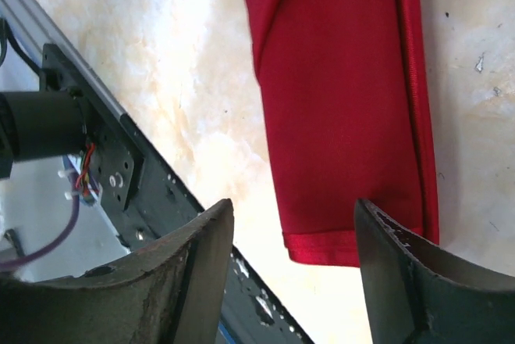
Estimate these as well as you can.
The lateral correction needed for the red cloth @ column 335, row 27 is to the right.
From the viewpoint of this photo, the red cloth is 0.15 meters away.
